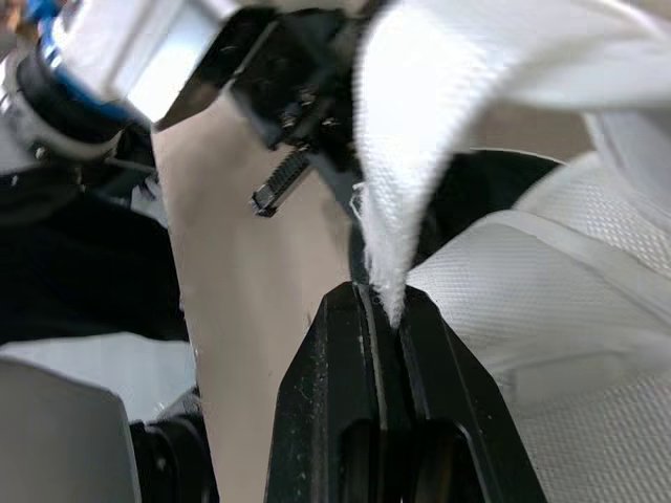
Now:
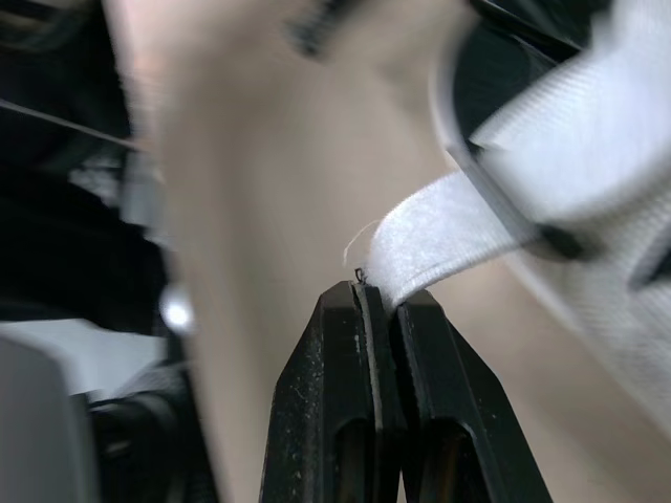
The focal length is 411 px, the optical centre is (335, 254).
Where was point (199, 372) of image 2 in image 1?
[205, 423]
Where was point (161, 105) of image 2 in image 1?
[182, 202]
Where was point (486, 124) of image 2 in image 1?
hidden
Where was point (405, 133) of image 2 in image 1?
[343, 261]
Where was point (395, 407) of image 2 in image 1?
on the gripper
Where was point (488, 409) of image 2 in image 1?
on the gripper
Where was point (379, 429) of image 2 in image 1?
on the gripper
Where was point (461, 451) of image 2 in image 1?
on the gripper
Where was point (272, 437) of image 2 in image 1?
on the gripper
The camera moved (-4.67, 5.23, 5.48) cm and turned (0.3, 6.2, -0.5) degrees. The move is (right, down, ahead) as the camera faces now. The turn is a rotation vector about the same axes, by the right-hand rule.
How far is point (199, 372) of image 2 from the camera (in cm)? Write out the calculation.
Same point in image 1: (205, 423)
Lens distortion: small
With the camera's turn undone = (205, 423) rotated by (-0.3, -6.2, 0.5) degrees = (152, 431)
Shift in y = 431 - 372 = 59 px
Pixels from centre = 431 - 254 = 177 px
Depth = (focal length * move down - pixels from centre * move ahead) / shift = (411 * 5.23 - 177 * 5.48) / 59 = (2149.53 - 969.96) / 59 = 1179.57 / 59 = 20.0 cm
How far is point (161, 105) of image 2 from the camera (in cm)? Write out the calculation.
Same point in image 1: (182, 202)
Lens distortion: small
With the camera's turn undone = (182, 202) rotated by (-0.3, -6.2, 0.5) degrees = (130, 200)
Shift in y = 200 - 105 = 95 px
Pixels from centre = 200 - 254 = -54 px
Depth = (focal length * move down - pixels from centre * move ahead) / shift = (411 * 5.23 - (-54) * 5.48) / 95 = (2149.53 - (-295.92)) / 95 = 2445.45 / 95 = 25.7 cm
